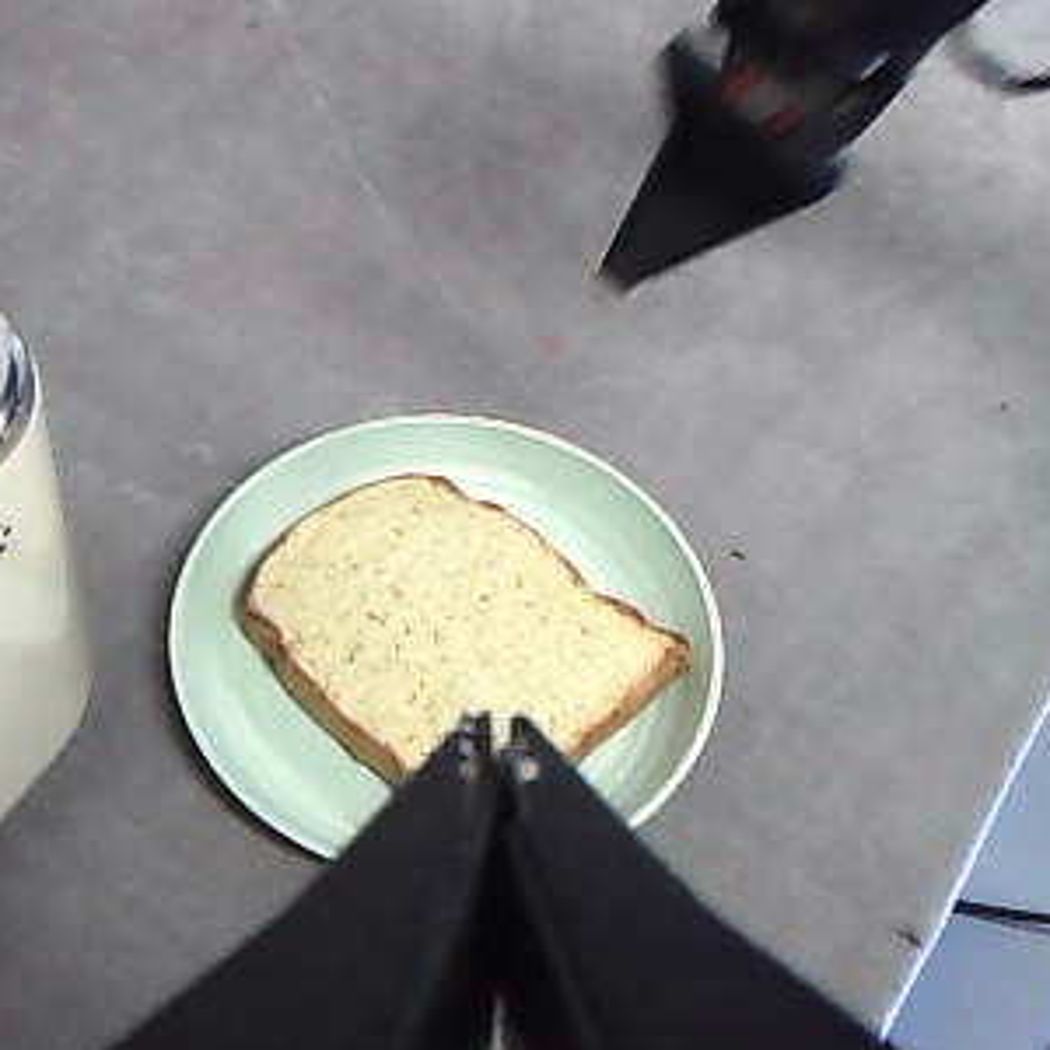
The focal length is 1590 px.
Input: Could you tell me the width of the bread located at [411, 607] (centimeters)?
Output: 14.2
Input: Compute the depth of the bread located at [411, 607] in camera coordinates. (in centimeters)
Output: 59.3
